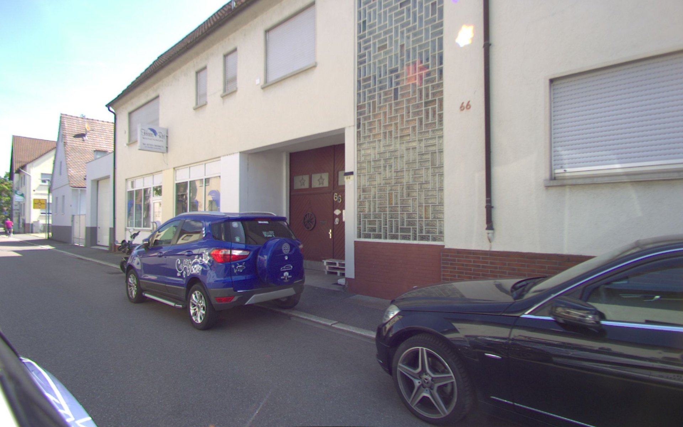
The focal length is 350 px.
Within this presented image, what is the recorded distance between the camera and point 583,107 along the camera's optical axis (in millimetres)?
4626

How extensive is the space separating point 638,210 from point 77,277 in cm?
1217

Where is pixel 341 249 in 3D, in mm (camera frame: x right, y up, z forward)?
(146, -989, 9722)

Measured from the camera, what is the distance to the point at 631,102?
4.27 m

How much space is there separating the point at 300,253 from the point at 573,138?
399cm

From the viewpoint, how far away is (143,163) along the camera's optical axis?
14868 mm

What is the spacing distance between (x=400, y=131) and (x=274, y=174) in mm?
5313

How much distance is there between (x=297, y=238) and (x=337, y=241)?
4.20 meters

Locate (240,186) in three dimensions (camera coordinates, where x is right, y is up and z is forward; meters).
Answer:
(-2.69, 0.69, 9.96)

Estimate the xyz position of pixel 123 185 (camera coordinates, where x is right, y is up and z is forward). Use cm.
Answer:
(-983, 121, 1643)

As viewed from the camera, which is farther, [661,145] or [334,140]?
[334,140]

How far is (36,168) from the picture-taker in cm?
4330

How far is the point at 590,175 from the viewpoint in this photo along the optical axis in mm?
4424

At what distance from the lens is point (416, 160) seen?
6.30m

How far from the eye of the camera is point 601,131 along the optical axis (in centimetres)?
447

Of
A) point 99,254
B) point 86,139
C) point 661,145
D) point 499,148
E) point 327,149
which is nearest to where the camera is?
point 661,145

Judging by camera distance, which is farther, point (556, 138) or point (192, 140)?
point (192, 140)

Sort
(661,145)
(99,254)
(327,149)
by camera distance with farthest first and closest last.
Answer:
(99,254) > (327,149) > (661,145)

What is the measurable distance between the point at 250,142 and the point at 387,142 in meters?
4.32

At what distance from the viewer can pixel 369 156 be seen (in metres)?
7.36

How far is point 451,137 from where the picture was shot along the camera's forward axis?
5696mm

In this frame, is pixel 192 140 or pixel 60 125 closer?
pixel 192 140

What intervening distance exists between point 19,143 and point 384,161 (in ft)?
218
